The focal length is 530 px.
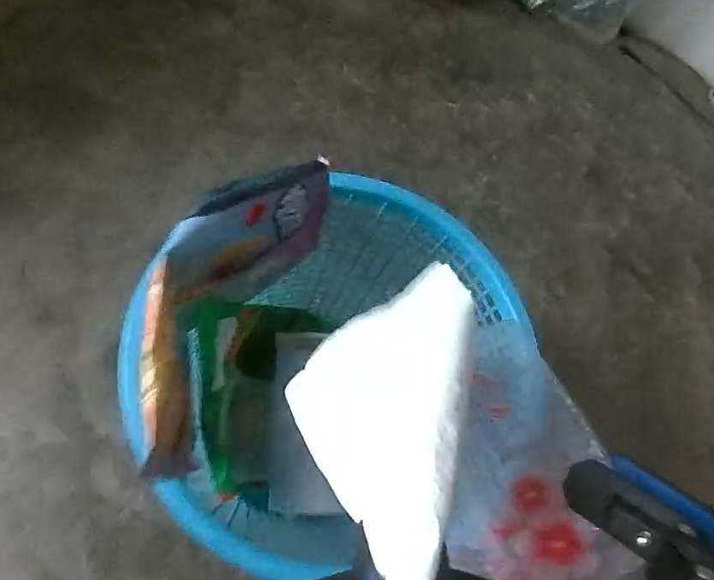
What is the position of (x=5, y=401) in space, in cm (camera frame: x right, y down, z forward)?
(-33.6, 8.4, 41.2)

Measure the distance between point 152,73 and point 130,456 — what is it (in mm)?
467

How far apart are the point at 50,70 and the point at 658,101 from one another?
1.068 meters

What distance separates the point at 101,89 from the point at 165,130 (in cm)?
12.1

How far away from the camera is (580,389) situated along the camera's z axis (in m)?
0.578

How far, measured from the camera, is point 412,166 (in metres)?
0.639

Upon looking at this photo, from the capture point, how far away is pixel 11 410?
41.1cm

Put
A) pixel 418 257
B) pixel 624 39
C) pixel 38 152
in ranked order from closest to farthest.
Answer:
pixel 418 257
pixel 38 152
pixel 624 39

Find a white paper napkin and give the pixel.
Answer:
(399, 394)

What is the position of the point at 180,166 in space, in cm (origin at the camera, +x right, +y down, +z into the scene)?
(-19.5, -14.5, 55.7)

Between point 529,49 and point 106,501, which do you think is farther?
point 529,49

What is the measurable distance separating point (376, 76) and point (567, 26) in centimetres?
52.4

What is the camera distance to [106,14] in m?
0.635

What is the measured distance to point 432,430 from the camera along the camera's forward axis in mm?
113

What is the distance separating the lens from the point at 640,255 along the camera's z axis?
70.3 cm

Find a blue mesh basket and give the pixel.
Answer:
(500, 315)

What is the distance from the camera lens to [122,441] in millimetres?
429

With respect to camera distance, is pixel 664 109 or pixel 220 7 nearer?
pixel 220 7

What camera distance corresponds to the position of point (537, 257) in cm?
63.8
